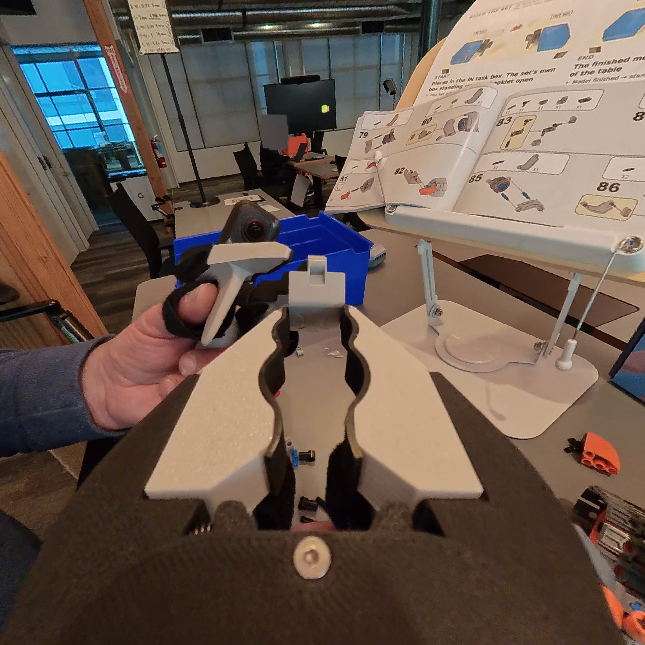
Input: Nearer to camera: the spot at <593, 416>, or the spot at <299, 358>?
Output: the spot at <593, 416>
Input: Nearer to camera: the spot at <17, 502>, or the spot at <616, 217>?
Output: the spot at <616, 217>
Input: Nearer to camera: the spot at <168, 273>, or the spot at <461, 199>?
Output: the spot at <461, 199>
Input: Depth of the spot at <62, 80> from the viewer? A rough figure will do.
Output: around 492cm
Input: Estimate the distance that separates the spot at <17, 502> and the spot at <62, 80>. A rough figure will do.
Output: around 627cm
